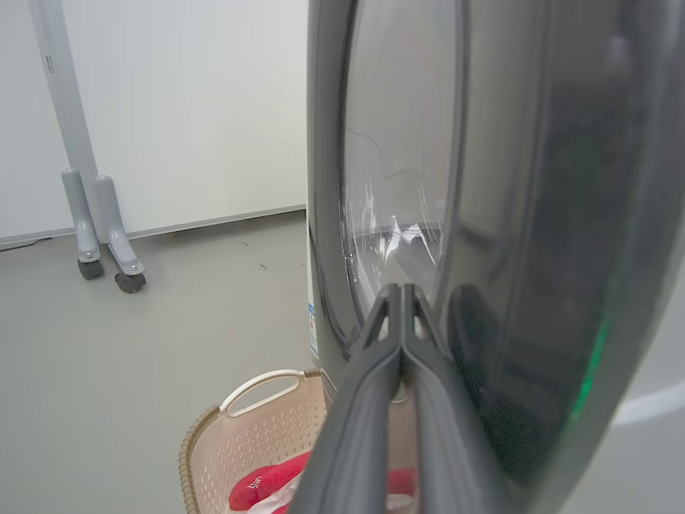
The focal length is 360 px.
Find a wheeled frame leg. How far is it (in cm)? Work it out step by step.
Location: (129, 279)
Edge pixels: (104, 175), (134, 292)
Size in pixels = √((134 - 104)² + (292 - 175)²) = 121 px
True size ≈ 28.6 cm
Depth = focal length × true size / size in pixels = 360 × 28.6 / 121 = 85.1 cm
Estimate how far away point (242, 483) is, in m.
0.362
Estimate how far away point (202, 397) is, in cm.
59.6
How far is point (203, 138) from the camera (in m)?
0.949
